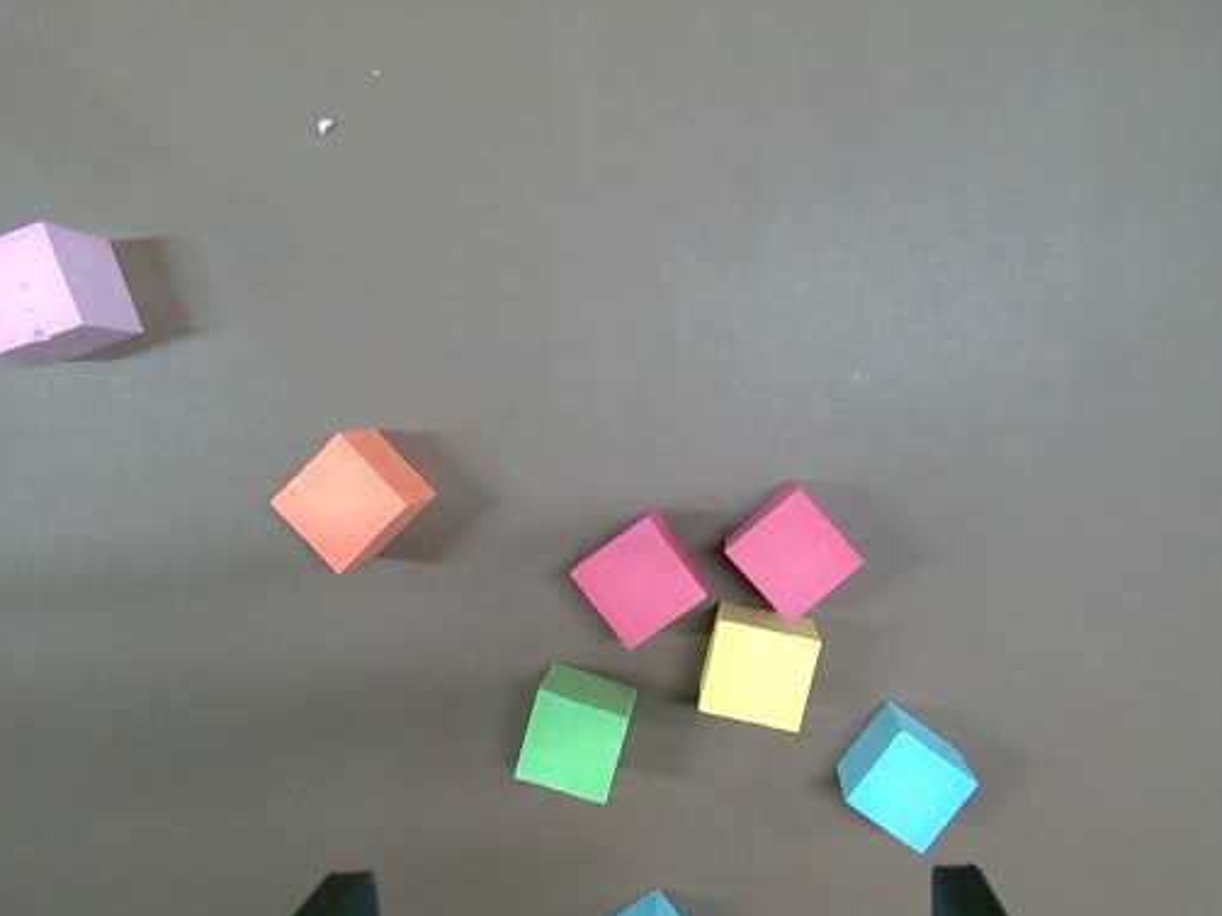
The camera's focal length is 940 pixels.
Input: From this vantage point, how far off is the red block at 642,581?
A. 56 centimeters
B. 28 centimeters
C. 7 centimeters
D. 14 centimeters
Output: A
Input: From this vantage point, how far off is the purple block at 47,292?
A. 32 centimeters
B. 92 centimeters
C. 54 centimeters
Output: C
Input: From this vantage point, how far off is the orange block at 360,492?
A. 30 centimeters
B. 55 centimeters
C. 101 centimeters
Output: B
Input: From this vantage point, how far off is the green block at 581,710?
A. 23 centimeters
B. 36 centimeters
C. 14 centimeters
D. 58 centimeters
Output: D
